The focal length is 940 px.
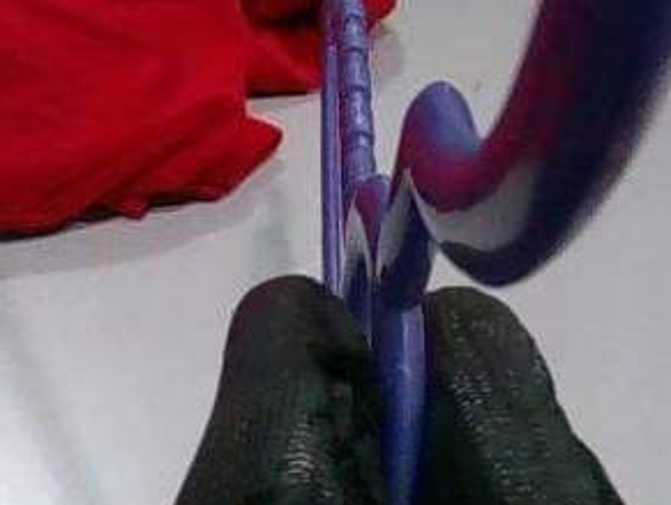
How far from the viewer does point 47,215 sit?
303 millimetres

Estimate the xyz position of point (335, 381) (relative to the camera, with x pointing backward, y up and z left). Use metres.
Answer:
(-0.073, -0.010, 0.000)

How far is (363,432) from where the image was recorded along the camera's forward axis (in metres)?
0.070

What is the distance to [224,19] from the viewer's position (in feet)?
1.270

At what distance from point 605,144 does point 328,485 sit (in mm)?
30

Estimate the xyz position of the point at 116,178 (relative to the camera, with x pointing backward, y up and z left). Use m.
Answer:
(-0.316, 0.025, 0.075)

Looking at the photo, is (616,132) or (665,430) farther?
(665,430)

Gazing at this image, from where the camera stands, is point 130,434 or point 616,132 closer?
point 616,132

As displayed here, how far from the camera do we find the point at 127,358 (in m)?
0.258

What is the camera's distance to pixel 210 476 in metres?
0.066

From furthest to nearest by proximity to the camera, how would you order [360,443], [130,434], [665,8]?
[130,434]
[360,443]
[665,8]

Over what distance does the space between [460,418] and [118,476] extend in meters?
0.166

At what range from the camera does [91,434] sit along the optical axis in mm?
230

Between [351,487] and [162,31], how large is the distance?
31.3 centimetres

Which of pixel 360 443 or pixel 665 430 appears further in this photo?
pixel 665 430

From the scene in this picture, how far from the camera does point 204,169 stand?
13.38 inches

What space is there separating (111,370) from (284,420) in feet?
0.636

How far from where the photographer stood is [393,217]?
73mm

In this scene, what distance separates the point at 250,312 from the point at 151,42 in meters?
0.279

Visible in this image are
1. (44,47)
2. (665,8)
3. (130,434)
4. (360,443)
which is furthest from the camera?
(44,47)

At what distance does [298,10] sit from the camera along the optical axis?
490 mm

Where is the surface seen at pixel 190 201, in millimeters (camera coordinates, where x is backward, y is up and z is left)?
(-342, 19, 54)
